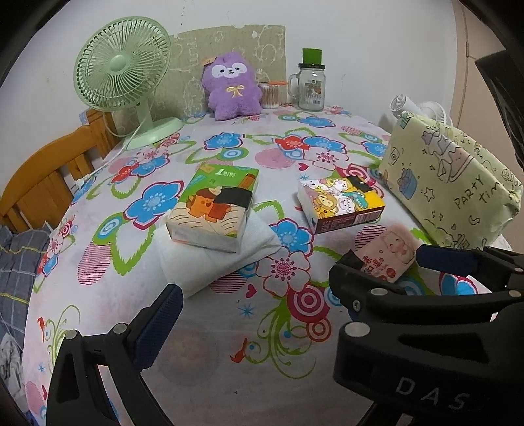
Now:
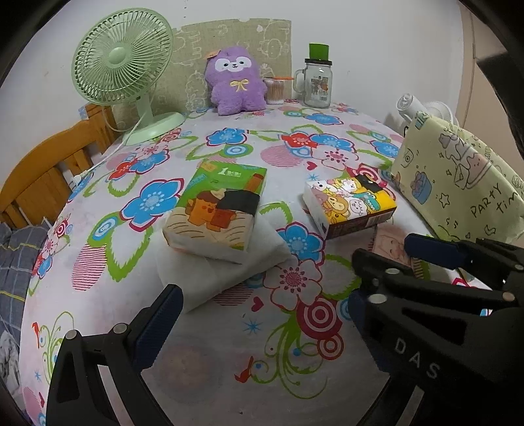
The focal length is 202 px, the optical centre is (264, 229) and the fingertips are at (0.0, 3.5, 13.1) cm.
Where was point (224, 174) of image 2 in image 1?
[221, 174]
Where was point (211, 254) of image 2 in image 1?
[208, 244]
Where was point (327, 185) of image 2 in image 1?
[320, 184]
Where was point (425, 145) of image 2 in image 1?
[410, 143]
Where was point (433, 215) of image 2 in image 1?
[419, 210]
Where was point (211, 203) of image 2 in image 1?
[209, 199]
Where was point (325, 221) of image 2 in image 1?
[314, 216]
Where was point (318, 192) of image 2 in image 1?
[309, 190]
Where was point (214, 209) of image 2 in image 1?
[211, 203]
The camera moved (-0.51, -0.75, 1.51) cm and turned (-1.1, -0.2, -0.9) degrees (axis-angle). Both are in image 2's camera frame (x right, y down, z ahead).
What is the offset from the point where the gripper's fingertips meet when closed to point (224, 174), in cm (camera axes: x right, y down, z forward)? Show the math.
Match in image 1: (221, 174)
Lens distortion: small
Corrected for the turn = (221, 174) rotated by (1.1, 0.2, 0.9) degrees = (222, 169)
Shift in y = 169 − 174 = -5 px, too small to triangulate
Depth by eye ≈ 13.8 cm
Right of the camera ≈ -2.8 cm
Down from the camera ≈ -3.9 cm
Offset = (right, down, depth) − fingertips = (-2.8, -3.9, 13.8) − (0.0, 3.5, 13.1) = (-2.8, -7.4, 0.7) cm
Would the fingertips close on that exact spot? no
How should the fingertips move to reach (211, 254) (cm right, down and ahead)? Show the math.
Match in image 1: (208, 244)
Lens distortion: small
Corrected for the turn = (208, 244) rotated by (1.1, 0.2, 0.9) degrees = (209, 239)
Shift in y = 239 − 254 = -15 px
Pixels from centre = 239 − 229 = 10 px
Depth = (focal length × move down − pixels from centre × move ahead) / shift = (202 × (-0.75) − 10 × 1.51) / (-15) = (-151.5 − 15.1) / (-15) = -166.6 / (-15) = 11.1 cm
Right of the camera = (x − centre x) × depth / focal length = (211 − 264) × 11.1 / 202 = -2.9 cm
Down from the camera = (y − centre y) × depth / focal length = (254 − 229) × 11.1 / 202 = 1.4 cm
Offset = (right, down, depth) − fingertips = (-2.9, 1.4, 11.1) − (0.0, 3.5, 13.1) = (-2.9, -2.1, -2.0) cm
Would the fingertips close on that exact spot? no
